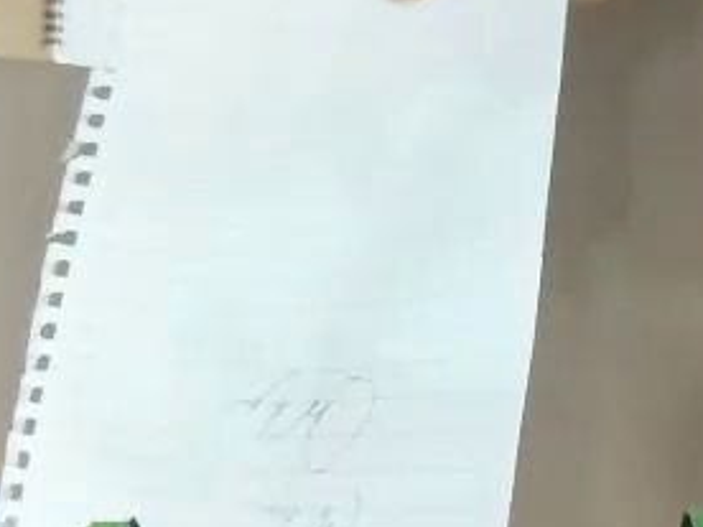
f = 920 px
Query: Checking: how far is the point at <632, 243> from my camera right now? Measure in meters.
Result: 0.373 metres
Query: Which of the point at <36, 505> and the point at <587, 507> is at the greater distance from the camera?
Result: the point at <587, 507>
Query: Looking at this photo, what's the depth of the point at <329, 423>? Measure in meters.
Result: 0.199 metres
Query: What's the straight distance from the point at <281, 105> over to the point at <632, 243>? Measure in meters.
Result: 0.196 metres
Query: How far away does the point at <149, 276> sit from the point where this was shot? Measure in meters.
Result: 0.227 metres
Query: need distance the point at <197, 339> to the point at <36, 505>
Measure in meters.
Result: 0.058 metres
